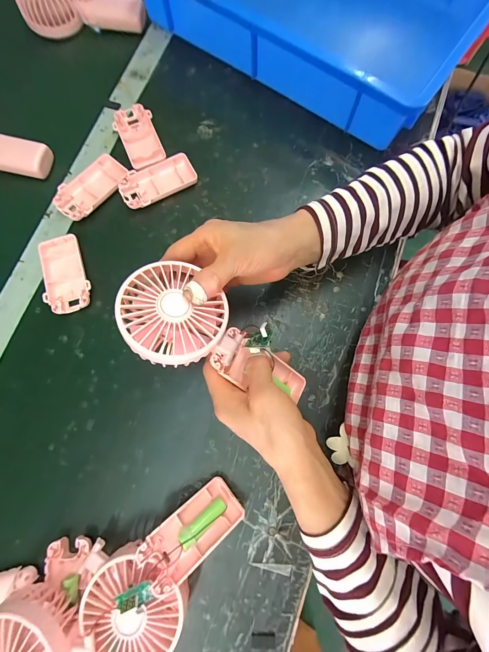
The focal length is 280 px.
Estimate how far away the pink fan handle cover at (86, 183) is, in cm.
36.6
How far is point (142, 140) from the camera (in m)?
0.376
